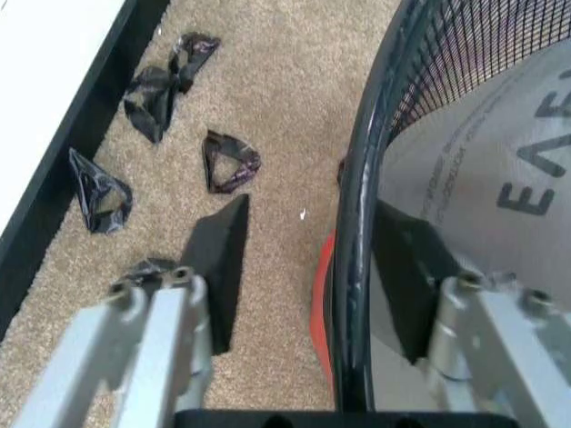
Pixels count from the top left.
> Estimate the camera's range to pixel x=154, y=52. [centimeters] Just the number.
36.0
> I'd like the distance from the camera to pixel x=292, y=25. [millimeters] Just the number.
381
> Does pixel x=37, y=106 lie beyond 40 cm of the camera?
nope
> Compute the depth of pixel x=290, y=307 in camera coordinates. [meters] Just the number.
0.322
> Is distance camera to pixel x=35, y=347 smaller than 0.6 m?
yep
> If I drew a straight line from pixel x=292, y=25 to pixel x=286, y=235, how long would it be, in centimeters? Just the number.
20.5
